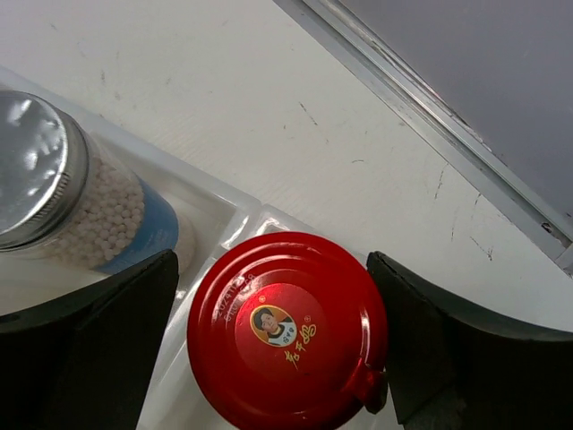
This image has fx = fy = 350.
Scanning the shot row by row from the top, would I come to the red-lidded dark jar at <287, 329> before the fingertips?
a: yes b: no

b: no

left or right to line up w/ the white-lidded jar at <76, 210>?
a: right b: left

b: left

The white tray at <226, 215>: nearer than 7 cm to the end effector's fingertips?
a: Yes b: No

b: No

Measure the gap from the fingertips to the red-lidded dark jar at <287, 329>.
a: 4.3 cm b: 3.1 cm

a: 4.3 cm

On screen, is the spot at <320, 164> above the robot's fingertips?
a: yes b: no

a: yes

